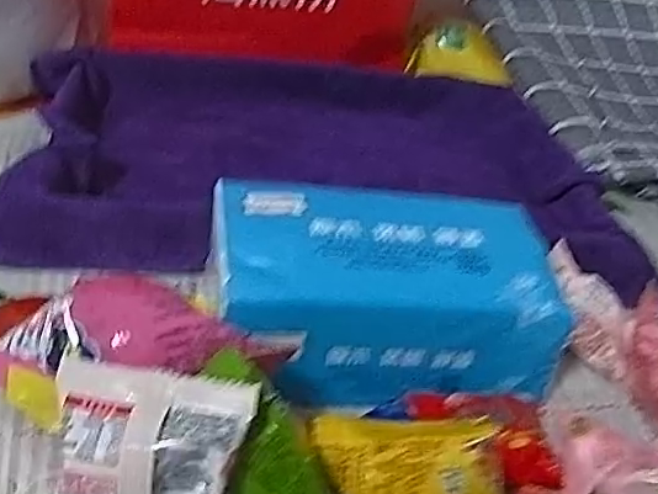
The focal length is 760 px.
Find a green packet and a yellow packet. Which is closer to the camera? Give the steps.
Green packet: at (277, 493), depth ≈ 24.9 cm
Yellow packet: at (420, 488), depth ≈ 22.3 cm
Depths: 22.3 < 24.9
Closer: yellow packet
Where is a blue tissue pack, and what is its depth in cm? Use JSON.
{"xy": [393, 293], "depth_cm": 29.4}
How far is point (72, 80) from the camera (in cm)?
47.6
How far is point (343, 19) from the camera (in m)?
0.515
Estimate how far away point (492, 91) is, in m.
0.529
